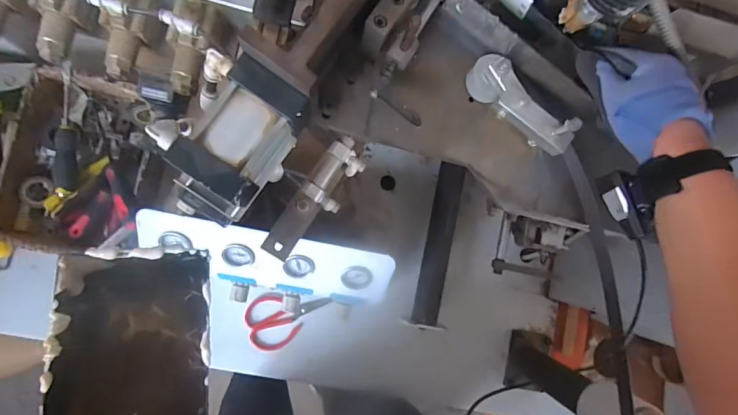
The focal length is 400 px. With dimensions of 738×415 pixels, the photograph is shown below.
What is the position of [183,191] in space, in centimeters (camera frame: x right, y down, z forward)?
(-19.6, -1.6, 42.3)

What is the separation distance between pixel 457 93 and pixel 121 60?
0.386 meters

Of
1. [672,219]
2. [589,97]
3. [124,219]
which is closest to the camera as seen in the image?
[672,219]

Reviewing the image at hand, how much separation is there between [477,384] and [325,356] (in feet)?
0.993

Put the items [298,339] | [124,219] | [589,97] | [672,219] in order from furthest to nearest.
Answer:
[298,339]
[124,219]
[589,97]
[672,219]

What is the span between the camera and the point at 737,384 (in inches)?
11.09

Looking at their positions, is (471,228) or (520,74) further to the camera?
(471,228)

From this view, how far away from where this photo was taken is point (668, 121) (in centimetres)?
34.6

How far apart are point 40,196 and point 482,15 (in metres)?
0.743

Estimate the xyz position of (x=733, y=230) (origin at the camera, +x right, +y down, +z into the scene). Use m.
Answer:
(0.273, 0.017, 0.300)

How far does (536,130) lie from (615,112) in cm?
7.4

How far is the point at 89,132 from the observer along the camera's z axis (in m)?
0.685

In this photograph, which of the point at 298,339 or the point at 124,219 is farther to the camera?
the point at 298,339

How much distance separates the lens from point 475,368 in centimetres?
79.2

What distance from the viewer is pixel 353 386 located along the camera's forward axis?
0.774 m

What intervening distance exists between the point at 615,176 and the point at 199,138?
1.331 ft

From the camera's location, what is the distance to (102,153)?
2.246ft

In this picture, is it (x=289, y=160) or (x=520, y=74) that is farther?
(x=289, y=160)

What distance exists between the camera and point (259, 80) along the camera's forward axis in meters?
0.372

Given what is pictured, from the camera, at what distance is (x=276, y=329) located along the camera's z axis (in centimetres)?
74.5

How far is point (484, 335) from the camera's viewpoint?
80.5 cm

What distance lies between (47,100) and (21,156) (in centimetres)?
10.0

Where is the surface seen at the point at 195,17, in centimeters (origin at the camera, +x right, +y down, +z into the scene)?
(-19.4, -21.3, 44.9)
